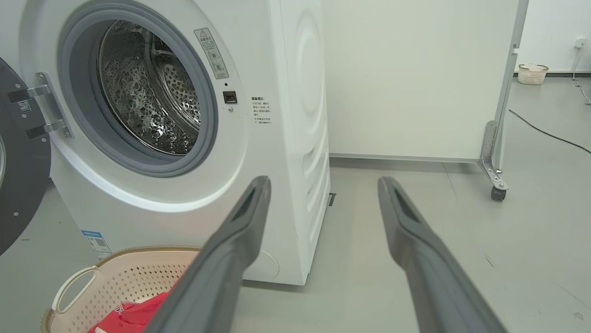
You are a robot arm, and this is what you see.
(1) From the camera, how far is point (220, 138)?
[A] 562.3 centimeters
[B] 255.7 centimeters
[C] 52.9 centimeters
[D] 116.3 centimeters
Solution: C
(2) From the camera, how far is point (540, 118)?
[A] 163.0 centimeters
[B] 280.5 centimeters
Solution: A
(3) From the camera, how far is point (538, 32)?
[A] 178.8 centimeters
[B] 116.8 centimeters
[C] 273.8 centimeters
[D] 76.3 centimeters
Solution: C
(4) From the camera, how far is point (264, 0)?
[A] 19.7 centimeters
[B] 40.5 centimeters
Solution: B
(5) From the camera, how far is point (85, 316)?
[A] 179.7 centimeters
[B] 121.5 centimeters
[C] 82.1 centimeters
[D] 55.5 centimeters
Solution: D
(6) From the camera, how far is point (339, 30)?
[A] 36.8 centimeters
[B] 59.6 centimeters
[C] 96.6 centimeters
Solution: C
